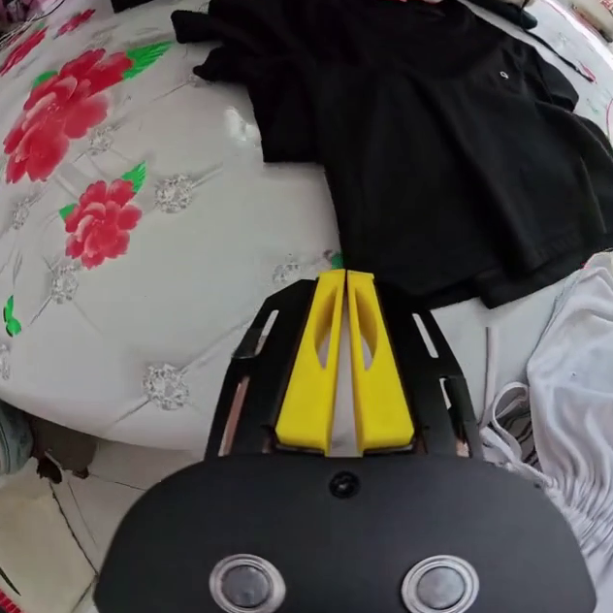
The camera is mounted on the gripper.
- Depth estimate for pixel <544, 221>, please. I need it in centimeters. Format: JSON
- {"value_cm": 24.9}
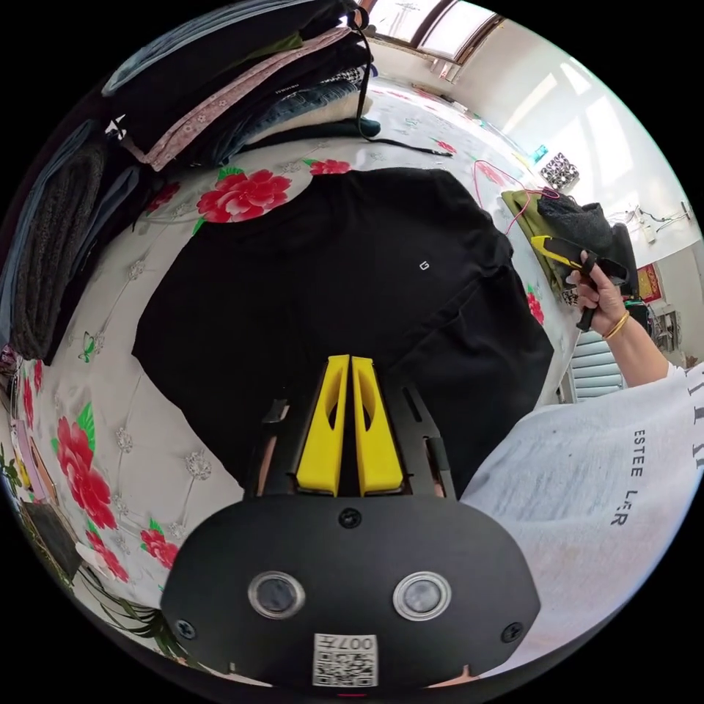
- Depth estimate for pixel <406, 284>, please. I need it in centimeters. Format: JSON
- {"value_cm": 30.7}
